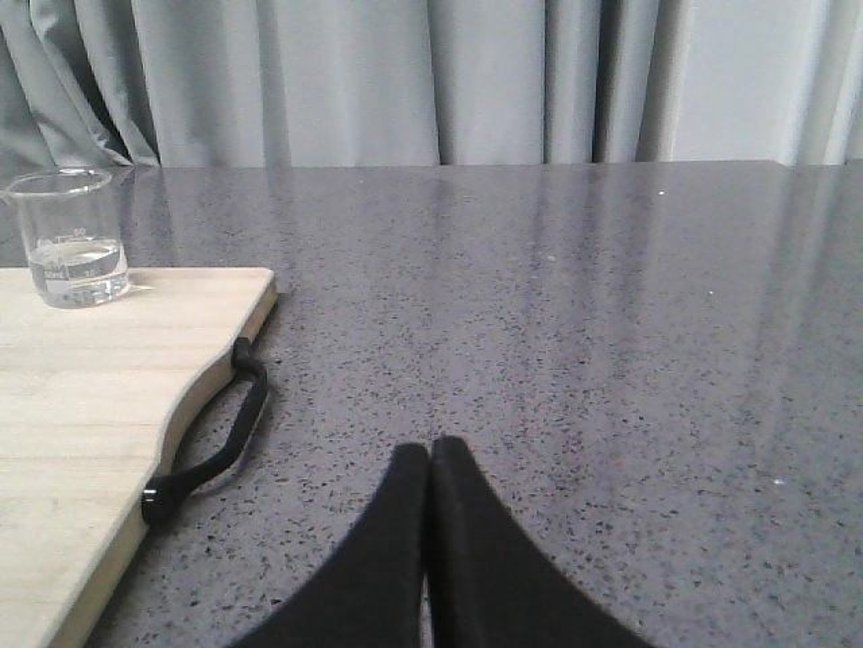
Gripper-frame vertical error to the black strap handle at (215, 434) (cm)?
down: 7.1 cm
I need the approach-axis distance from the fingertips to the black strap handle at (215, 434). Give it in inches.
5.4 in
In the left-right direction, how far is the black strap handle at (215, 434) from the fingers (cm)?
left: 8.9 cm
